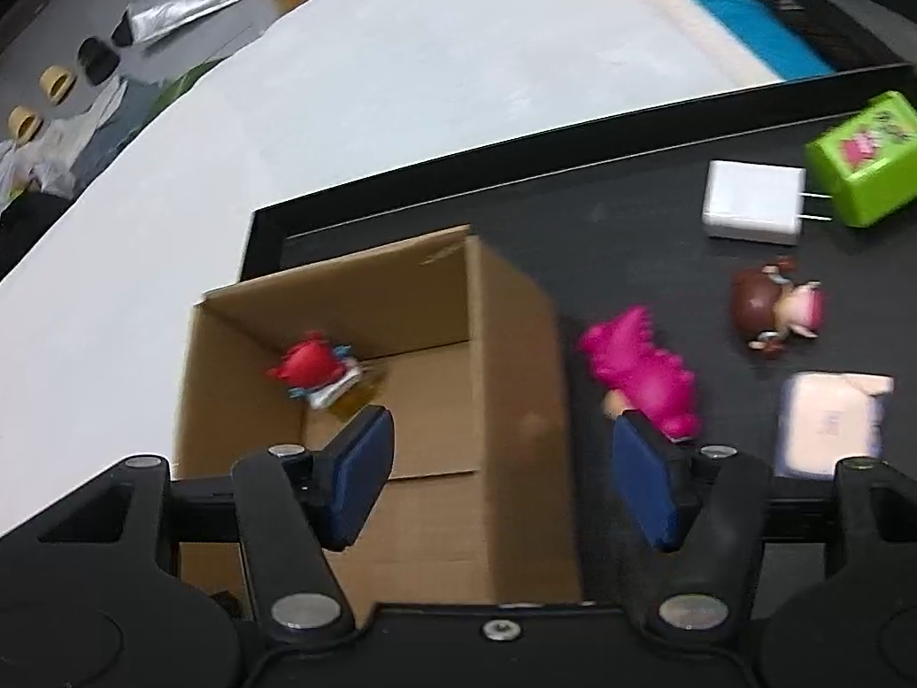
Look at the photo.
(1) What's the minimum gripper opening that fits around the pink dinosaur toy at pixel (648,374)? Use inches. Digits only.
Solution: 1.2
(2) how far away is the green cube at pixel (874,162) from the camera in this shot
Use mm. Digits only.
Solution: 263
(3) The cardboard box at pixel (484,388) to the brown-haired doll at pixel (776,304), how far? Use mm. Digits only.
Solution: 141
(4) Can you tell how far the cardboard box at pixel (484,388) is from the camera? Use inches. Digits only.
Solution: 9.0
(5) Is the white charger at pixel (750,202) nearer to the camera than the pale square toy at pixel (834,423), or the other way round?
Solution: pale square toy
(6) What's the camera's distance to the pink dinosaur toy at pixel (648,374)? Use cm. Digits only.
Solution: 28.2
